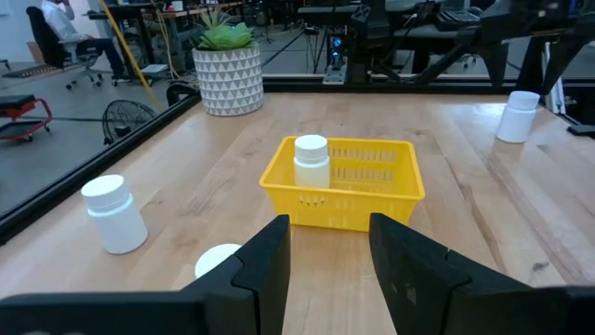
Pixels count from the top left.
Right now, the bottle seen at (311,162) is 0.197 meters from the gripper tips.
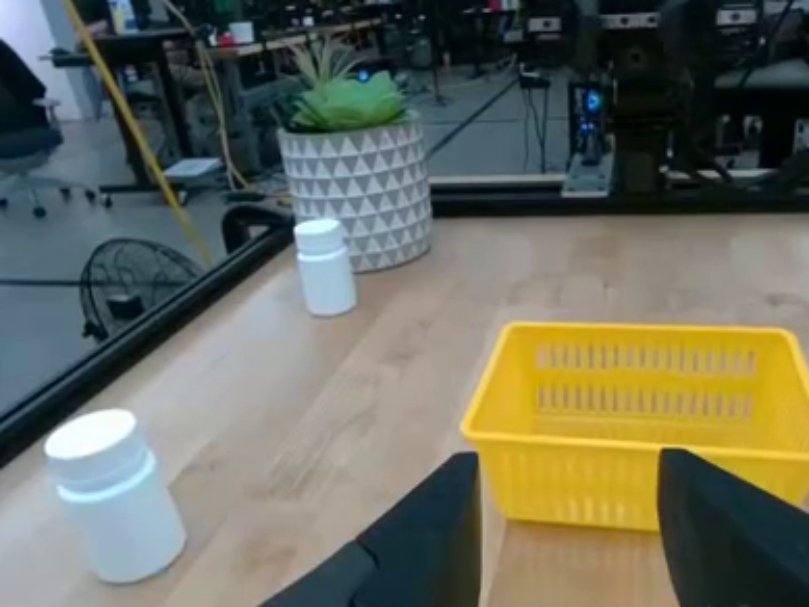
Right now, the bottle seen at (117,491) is 0.251 meters from the gripper tips.
